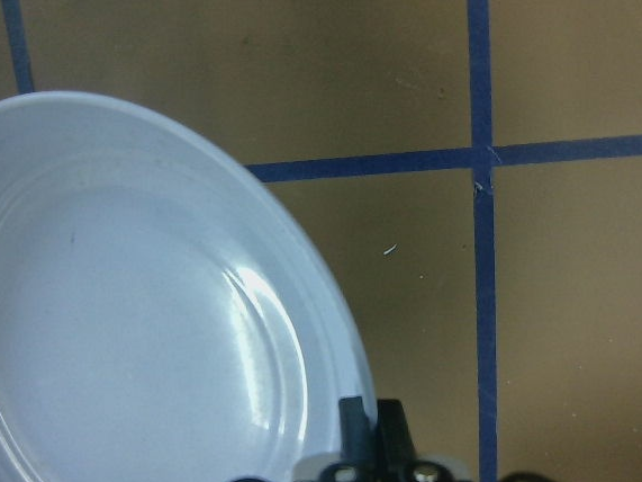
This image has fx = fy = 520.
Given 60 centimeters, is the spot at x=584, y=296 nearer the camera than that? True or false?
True.
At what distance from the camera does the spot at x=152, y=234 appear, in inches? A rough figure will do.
From where the picture was taken, the spot at x=152, y=234 is about 8 inches away.
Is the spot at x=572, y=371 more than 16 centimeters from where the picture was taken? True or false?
True.
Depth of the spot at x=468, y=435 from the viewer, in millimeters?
In camera coordinates, the spot at x=468, y=435 has a depth of 289 millimeters.
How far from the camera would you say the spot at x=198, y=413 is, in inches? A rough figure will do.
The z-distance from the camera to the spot at x=198, y=413 is 8 inches.
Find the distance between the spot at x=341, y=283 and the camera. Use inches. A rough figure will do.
The spot at x=341, y=283 lies at roughly 11 inches from the camera.
